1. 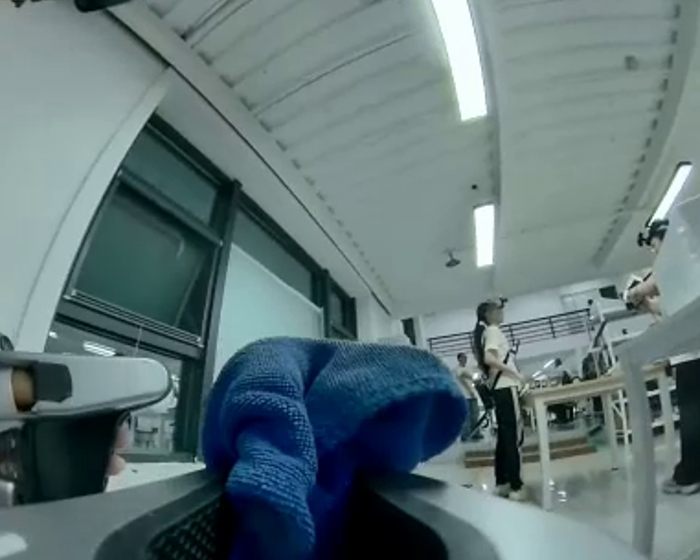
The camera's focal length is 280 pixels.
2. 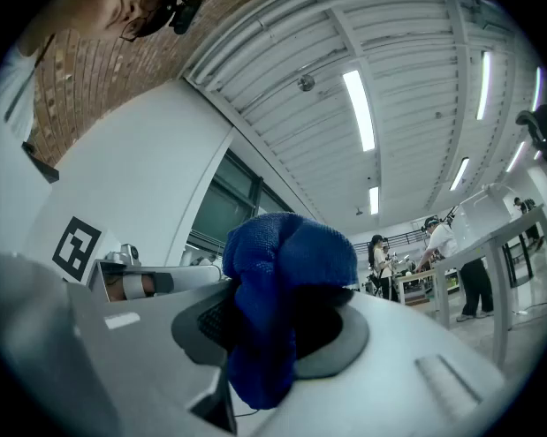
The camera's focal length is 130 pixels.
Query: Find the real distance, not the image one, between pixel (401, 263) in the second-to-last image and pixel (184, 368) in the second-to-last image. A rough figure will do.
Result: 3.2 m.
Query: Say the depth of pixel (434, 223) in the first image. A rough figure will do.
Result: 3.3 m.
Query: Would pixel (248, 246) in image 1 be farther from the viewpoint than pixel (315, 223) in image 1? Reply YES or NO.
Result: NO.
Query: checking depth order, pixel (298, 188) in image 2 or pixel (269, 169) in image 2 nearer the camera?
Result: Pixel (269, 169) in image 2.
